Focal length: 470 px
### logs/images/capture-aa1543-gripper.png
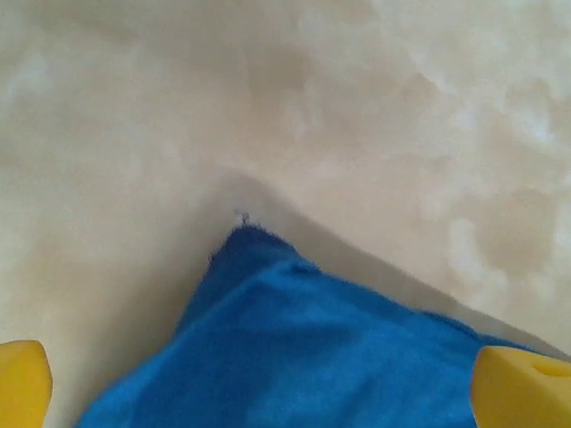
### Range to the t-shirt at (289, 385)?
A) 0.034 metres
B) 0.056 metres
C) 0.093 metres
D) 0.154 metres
D) 0.154 metres

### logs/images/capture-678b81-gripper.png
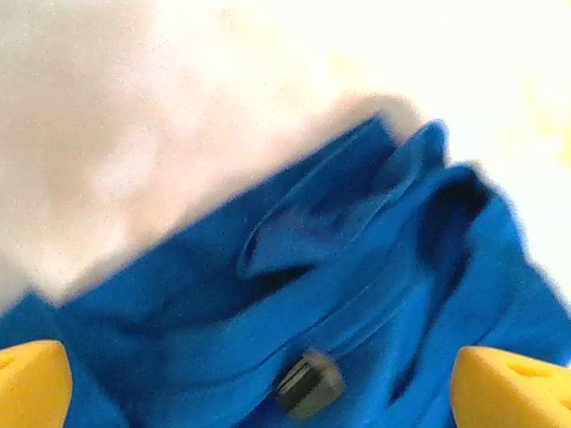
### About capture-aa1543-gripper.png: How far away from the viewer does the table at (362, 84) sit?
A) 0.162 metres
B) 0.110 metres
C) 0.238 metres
A) 0.162 metres

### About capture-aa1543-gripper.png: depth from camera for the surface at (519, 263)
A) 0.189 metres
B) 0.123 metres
A) 0.189 metres

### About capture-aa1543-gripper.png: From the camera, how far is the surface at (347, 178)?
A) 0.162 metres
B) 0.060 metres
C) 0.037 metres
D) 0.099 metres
A) 0.162 metres

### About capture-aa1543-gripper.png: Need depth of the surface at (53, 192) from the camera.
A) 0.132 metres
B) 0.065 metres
A) 0.132 metres

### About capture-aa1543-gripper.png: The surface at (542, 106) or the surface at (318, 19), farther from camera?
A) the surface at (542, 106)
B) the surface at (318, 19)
A) the surface at (542, 106)

